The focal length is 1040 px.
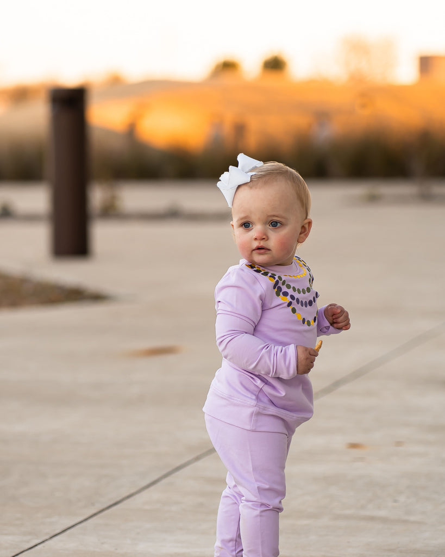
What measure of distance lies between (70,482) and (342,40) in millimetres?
45947

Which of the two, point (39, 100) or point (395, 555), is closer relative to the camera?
point (395, 555)

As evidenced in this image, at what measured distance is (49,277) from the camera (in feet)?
36.4

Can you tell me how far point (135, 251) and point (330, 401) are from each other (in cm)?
857

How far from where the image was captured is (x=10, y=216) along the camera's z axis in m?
20.9

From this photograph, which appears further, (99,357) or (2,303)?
(2,303)

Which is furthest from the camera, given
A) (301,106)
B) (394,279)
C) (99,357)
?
(301,106)

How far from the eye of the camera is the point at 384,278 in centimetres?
1084

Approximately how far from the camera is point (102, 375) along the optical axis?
637cm

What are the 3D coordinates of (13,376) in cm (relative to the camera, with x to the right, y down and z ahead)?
(-128, 60, 636)

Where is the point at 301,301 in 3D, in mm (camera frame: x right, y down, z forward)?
(232, 67, 3023)

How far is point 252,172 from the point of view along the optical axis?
3012 millimetres

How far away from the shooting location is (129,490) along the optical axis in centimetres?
420

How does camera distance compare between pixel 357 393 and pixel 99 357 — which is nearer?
pixel 357 393

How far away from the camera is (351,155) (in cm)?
3366

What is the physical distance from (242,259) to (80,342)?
4545 millimetres

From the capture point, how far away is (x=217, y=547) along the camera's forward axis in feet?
10.3

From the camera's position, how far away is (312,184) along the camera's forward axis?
31.0m

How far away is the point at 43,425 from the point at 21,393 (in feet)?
2.42

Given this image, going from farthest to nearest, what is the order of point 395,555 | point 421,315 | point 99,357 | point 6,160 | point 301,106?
1. point 301,106
2. point 6,160
3. point 421,315
4. point 99,357
5. point 395,555

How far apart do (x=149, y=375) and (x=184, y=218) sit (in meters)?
14.3

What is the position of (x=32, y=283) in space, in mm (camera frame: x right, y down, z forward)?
(-1949, 53, 10617)

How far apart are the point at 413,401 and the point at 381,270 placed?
19.6ft
